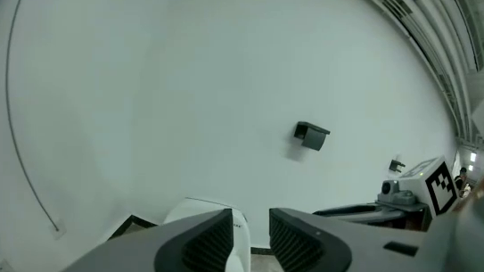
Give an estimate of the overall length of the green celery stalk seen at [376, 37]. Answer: no green celery stalk in this image
How big is the small dark box seen at [312, 135] along its longest side? Answer: approx. 183 mm
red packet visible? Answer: no
